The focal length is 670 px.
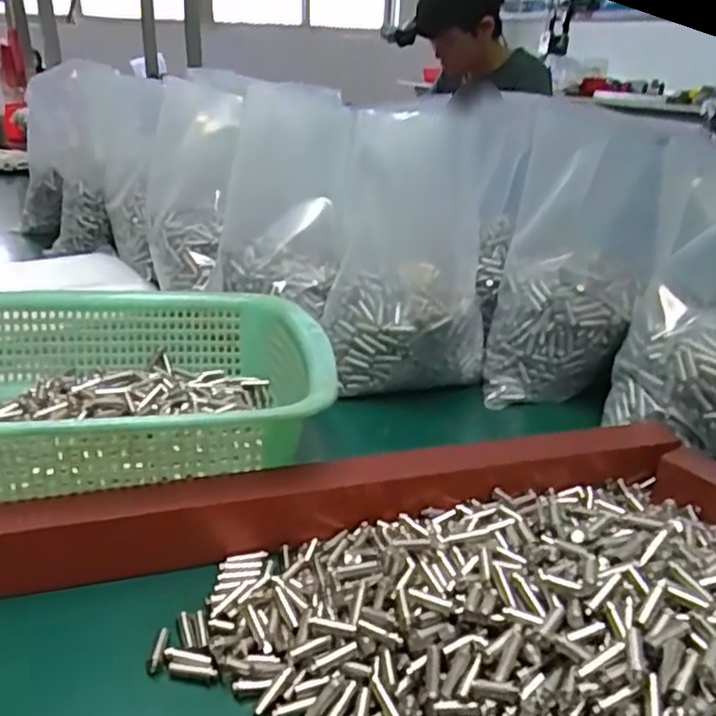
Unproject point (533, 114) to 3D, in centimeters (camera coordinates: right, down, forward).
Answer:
(14.3, -19.9, 54.8)

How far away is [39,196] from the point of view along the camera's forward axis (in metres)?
0.895

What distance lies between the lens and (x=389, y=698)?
271 millimetres

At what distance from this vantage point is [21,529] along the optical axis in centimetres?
31.4

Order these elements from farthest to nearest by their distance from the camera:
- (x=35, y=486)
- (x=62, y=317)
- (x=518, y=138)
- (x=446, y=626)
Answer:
(x=518, y=138) > (x=62, y=317) > (x=35, y=486) > (x=446, y=626)

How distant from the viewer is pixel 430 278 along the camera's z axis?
1.852 ft

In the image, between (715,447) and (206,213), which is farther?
(206,213)

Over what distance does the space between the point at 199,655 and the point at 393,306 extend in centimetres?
29.2

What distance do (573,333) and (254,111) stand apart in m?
0.348

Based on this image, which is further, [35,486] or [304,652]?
[35,486]

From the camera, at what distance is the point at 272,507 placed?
0.350m

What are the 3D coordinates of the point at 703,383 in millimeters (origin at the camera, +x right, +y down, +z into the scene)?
(221, 16, 428)

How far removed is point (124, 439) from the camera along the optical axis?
0.334 meters

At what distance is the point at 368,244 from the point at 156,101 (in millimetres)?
348

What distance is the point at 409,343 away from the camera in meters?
0.505

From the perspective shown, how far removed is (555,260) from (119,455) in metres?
0.338

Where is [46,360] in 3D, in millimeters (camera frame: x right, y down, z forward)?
(-236, 2, 510)

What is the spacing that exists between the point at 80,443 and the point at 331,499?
13.0cm

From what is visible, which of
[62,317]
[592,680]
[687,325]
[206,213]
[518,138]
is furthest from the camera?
[206,213]

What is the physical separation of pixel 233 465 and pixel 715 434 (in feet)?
1.019

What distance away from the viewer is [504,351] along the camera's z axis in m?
0.544

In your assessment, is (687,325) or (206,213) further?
(206,213)

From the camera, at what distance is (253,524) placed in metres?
0.350
